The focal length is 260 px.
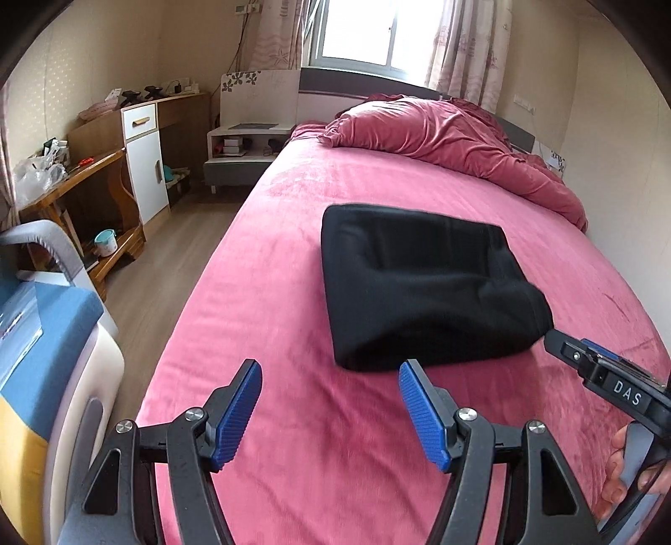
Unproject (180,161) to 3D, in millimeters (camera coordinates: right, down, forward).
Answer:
(-1135, -997, 1529)

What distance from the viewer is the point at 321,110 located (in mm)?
1358

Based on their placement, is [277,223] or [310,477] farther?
[277,223]

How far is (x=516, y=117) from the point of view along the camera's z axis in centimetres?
126.6

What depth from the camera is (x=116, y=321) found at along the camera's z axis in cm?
72.9

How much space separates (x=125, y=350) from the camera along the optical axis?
0.662m

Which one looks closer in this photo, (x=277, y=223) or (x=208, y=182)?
(x=277, y=223)

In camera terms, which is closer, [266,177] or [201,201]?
[266,177]

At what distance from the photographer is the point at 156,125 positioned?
902 mm

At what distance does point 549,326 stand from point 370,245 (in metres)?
0.241

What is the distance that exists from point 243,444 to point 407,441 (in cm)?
14.1

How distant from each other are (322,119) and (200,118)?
894 mm

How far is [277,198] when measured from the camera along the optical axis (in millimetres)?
503

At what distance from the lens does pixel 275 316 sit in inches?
11.19

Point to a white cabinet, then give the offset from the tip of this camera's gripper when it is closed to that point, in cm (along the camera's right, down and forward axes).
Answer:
(147, 167), offset (-92.7, -66.9, 82.2)

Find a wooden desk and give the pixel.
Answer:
[75,176]

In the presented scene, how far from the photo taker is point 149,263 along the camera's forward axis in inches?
38.72

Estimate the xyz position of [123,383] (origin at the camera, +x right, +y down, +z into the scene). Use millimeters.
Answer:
(-648, 286, 578)

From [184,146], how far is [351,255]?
1.933m
